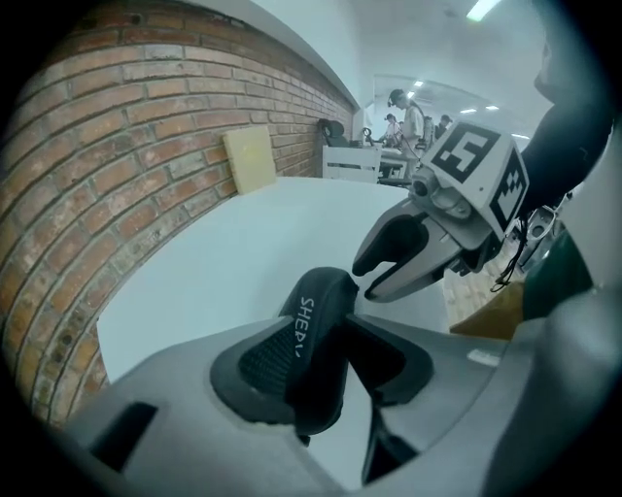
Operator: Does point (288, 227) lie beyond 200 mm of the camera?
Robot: yes
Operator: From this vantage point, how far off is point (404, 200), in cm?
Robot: 15.7 cm
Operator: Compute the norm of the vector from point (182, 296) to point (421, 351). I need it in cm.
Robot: 30.2 cm
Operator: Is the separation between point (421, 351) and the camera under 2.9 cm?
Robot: no
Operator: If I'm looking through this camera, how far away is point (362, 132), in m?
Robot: 2.243 m
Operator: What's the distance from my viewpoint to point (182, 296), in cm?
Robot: 18.7 cm
